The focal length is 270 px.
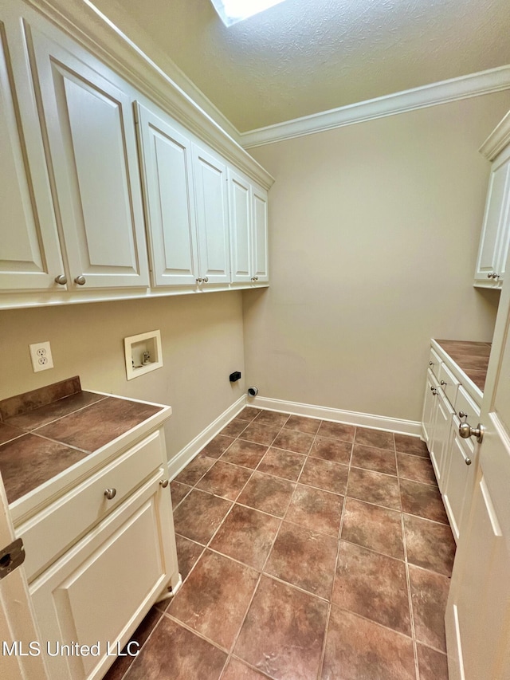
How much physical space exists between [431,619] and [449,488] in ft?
2.10

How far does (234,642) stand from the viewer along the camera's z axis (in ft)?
3.54

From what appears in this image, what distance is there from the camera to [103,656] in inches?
35.5

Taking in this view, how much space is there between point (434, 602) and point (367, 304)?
1924 millimetres

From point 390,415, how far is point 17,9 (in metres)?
3.08

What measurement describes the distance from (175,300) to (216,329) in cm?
62

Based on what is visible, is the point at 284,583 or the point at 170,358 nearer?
the point at 284,583

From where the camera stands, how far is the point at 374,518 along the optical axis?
163 cm

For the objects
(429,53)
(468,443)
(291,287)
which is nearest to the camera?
(468,443)

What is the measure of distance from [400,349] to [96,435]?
2334 millimetres

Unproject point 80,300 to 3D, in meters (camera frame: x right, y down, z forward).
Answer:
(-0.65, -0.15, 1.02)

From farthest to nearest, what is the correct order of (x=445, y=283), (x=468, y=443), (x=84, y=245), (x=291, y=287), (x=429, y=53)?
1. (x=291, y=287)
2. (x=445, y=283)
3. (x=429, y=53)
4. (x=468, y=443)
5. (x=84, y=245)

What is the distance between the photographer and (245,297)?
2875mm

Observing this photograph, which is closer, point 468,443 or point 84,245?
point 84,245

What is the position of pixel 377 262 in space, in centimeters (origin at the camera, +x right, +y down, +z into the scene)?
(105, -66, 232)

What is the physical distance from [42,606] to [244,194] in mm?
2391

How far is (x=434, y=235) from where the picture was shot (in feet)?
6.98

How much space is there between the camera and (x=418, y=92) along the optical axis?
197 cm

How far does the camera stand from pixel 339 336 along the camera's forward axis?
2570 mm

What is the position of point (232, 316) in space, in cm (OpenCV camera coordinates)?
(-23, -24, 273)

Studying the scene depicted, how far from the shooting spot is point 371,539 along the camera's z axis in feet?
4.94

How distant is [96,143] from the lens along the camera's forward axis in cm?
102

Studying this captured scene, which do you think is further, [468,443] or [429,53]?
[429,53]
